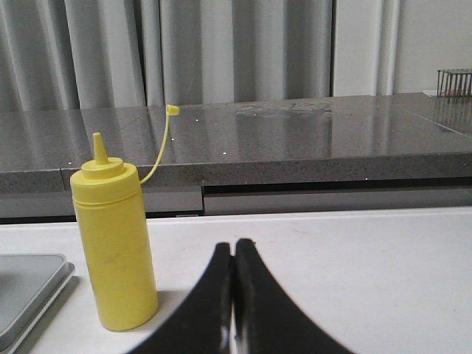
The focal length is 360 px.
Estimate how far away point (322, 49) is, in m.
1.117
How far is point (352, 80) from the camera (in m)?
1.127
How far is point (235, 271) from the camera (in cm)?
9.2
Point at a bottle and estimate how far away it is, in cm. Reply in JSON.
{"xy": [107, 192], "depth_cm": 32.8}
